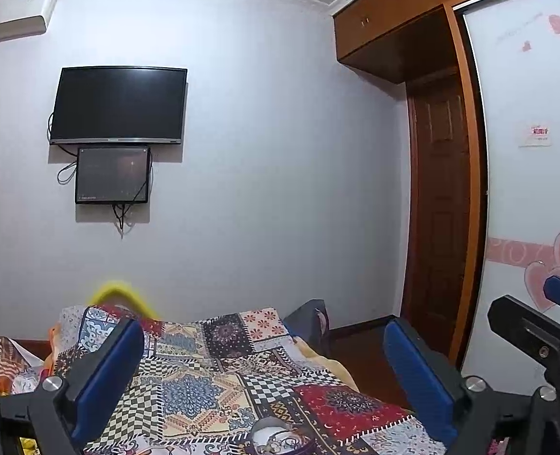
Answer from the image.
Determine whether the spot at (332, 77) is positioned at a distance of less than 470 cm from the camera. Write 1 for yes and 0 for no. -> 1
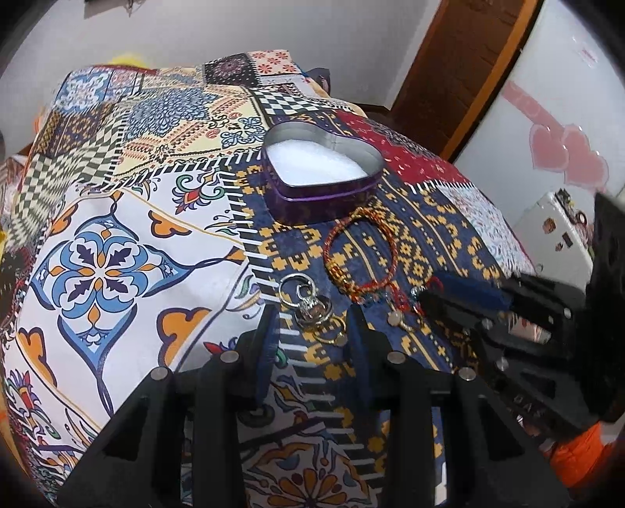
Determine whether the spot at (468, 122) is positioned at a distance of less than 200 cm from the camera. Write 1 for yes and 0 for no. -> 1
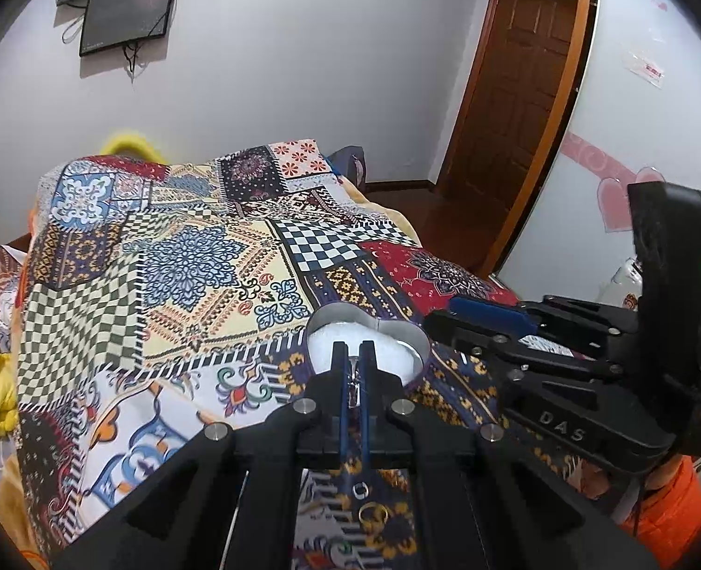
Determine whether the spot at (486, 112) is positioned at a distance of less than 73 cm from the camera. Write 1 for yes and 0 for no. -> 0
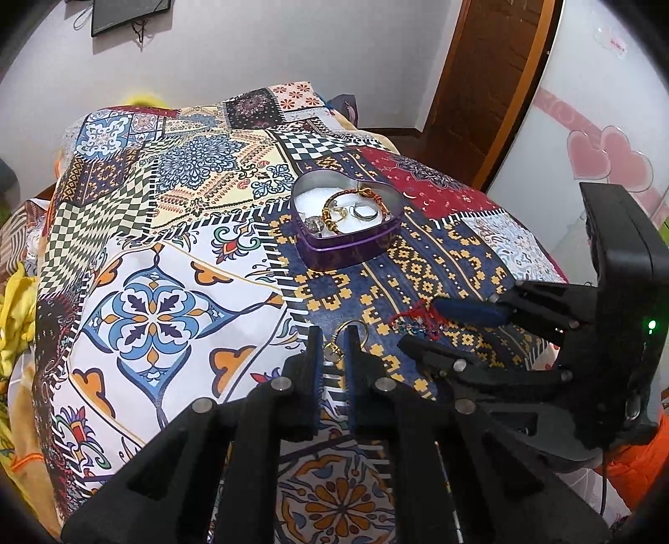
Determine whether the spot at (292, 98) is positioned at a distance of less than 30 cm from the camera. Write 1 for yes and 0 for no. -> 0
